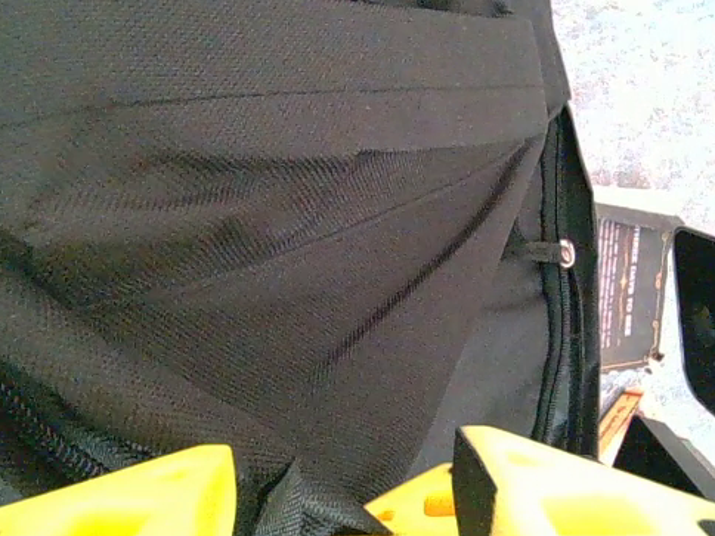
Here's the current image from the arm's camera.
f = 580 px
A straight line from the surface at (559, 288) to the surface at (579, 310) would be 1.9 centimetres long.
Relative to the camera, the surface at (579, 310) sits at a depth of 29.1 centimetres.
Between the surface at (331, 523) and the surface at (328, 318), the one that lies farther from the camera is the surface at (328, 318).
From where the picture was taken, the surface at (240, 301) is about 14.0 centimetres away.
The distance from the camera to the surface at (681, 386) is 53.3 centimetres.
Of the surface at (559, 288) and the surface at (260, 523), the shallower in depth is the surface at (260, 523).
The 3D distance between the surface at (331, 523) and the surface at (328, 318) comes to 5.6 centimetres.
